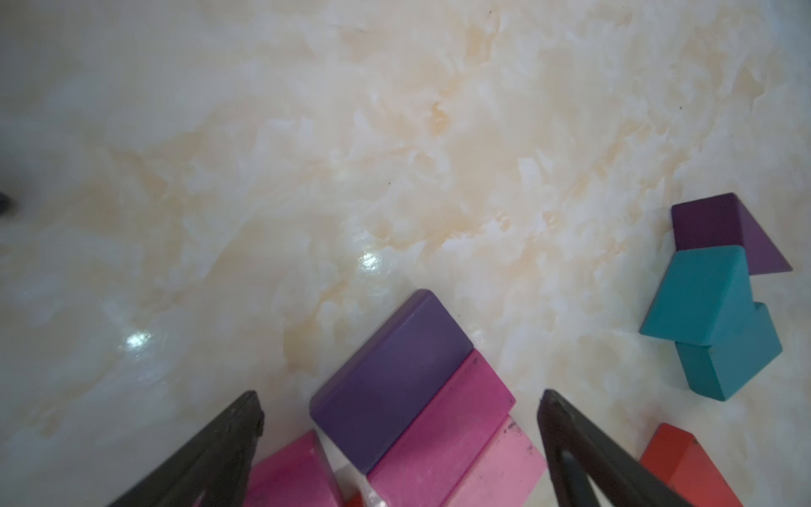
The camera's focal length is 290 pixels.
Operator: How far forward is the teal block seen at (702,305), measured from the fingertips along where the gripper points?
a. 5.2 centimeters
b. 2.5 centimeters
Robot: a
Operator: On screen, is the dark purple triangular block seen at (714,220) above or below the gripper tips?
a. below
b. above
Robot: b
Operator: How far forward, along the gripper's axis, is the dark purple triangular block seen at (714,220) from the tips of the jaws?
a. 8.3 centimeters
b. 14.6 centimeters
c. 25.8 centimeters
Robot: a
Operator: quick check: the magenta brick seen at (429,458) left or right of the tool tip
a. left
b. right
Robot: b
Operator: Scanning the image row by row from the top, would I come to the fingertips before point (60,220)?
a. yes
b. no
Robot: b
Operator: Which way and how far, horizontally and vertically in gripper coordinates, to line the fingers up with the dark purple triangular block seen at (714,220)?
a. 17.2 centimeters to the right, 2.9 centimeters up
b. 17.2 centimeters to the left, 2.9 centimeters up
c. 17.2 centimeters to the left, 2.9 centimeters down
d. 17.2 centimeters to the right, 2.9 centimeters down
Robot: a
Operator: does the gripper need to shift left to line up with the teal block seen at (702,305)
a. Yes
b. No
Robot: b
